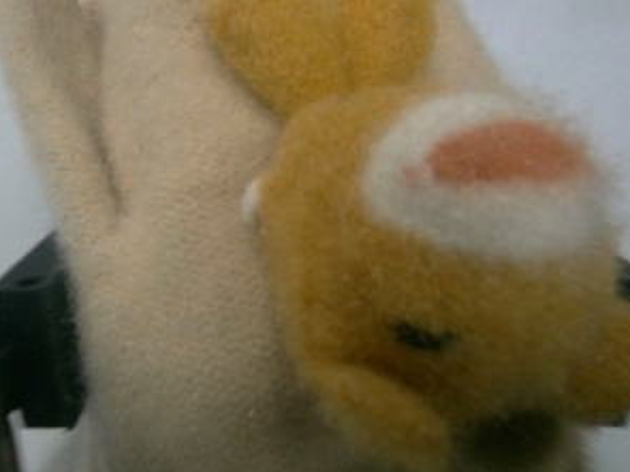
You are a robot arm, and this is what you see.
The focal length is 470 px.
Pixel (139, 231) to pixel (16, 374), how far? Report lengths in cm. about 3.3 cm
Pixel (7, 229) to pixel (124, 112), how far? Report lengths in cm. about 5.5 cm
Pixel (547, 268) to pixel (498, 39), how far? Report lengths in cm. about 9.7 cm
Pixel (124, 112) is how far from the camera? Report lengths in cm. about 7.4 cm
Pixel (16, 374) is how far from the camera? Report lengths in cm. about 7.1 cm
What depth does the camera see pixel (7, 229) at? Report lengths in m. about 0.104 m
